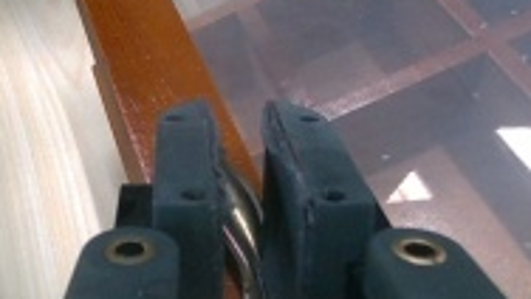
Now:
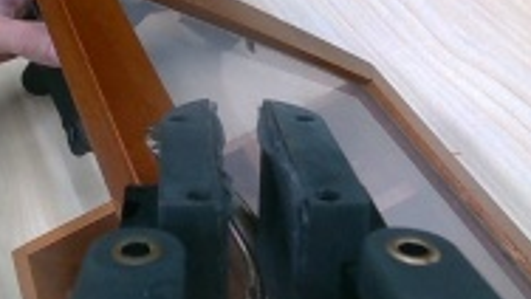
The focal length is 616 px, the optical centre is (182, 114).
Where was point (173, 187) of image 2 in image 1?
on the gripper
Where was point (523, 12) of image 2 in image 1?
out of view
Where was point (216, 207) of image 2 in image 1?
on the gripper
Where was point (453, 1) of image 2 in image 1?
out of view
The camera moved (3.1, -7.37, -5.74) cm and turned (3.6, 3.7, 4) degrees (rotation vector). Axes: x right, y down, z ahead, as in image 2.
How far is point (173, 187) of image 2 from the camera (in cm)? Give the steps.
Match in image 1: it moves with the camera, so can't triangulate
Depth by eye ≈ 8.4 cm
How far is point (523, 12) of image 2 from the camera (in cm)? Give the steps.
Match in image 1: out of view, so can't triangulate
Depth by eye ≈ 37.4 cm
